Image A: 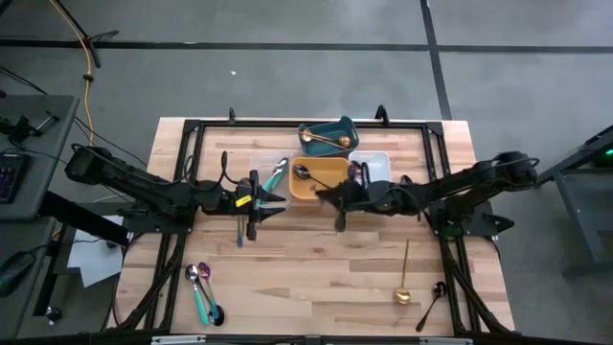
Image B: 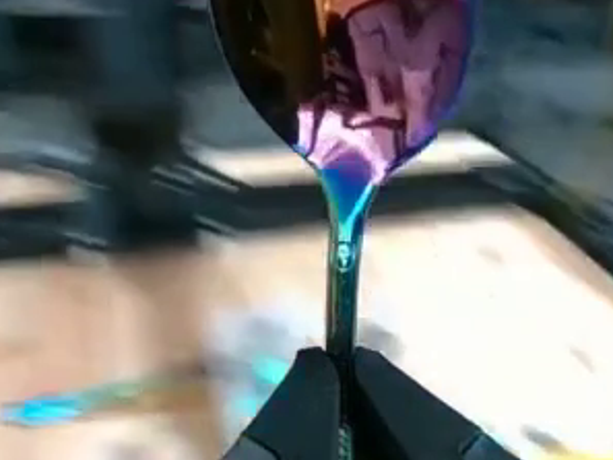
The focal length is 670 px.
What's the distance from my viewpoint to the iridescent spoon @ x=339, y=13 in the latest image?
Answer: ~8.9 cm
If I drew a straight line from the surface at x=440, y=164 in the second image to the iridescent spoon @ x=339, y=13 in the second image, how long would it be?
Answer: ~63.8 cm
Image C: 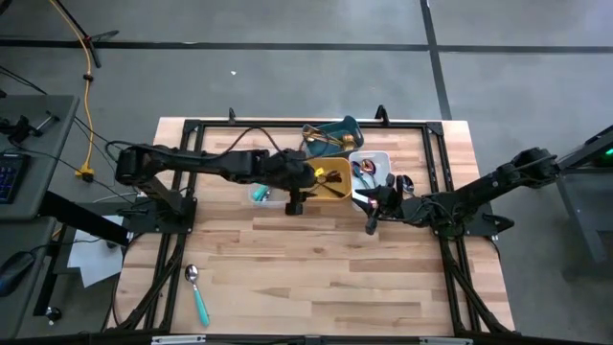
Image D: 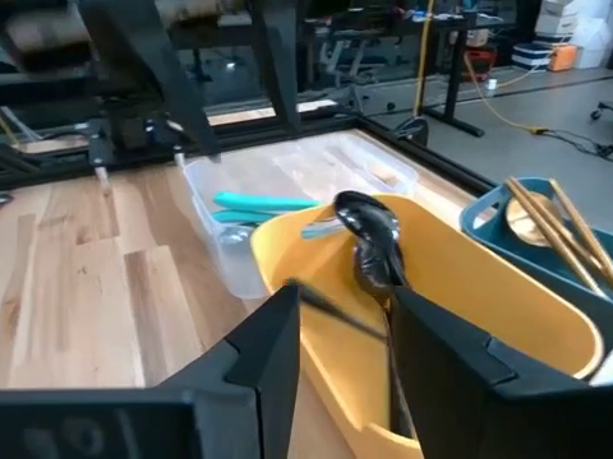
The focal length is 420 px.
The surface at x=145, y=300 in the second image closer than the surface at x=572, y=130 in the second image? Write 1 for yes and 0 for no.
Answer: 1
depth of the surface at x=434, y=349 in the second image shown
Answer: ~46.5 cm
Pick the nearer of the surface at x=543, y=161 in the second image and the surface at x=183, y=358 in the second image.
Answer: the surface at x=183, y=358 in the second image
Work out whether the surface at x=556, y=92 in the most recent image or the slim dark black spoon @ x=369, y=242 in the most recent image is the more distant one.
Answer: the surface at x=556, y=92 in the most recent image
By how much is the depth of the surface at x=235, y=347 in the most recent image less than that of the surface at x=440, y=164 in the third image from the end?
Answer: 64.1 cm
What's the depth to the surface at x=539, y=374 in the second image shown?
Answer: ~44.7 cm
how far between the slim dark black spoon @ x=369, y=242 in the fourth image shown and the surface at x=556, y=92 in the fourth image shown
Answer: ~453.6 cm
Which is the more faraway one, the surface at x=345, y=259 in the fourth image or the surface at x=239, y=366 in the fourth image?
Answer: the surface at x=345, y=259 in the fourth image
